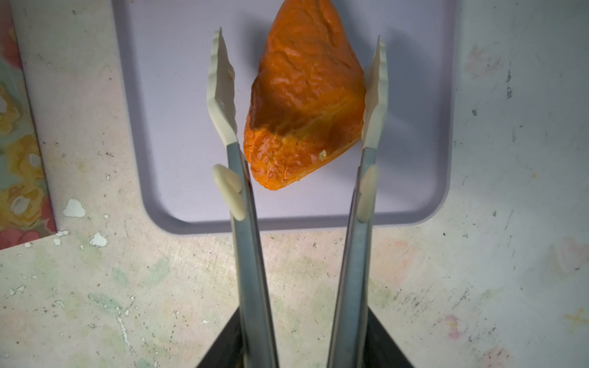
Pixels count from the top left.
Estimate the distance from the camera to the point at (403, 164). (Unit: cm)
18.7
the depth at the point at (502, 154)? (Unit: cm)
18.8
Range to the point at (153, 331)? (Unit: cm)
21.6
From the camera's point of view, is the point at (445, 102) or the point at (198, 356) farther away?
point at (198, 356)
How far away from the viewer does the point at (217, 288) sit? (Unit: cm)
20.8
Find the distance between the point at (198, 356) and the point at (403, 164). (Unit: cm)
27.6
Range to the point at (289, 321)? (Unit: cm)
21.3
